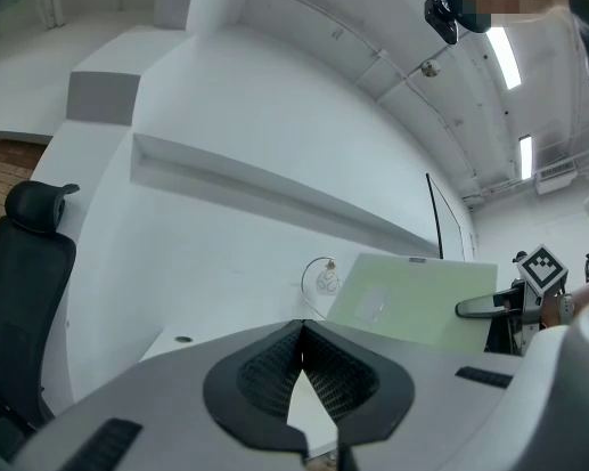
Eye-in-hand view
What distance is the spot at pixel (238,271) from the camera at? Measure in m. Around 0.748 m.
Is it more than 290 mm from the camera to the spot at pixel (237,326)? Yep.
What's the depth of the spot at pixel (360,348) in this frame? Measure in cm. Around 7.3 cm.
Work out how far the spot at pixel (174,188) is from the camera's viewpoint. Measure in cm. Around 68.9 cm.
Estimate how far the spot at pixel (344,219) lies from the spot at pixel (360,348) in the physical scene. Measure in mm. Around 1104 mm.
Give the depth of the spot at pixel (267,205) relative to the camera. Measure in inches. Around 34.8 in.
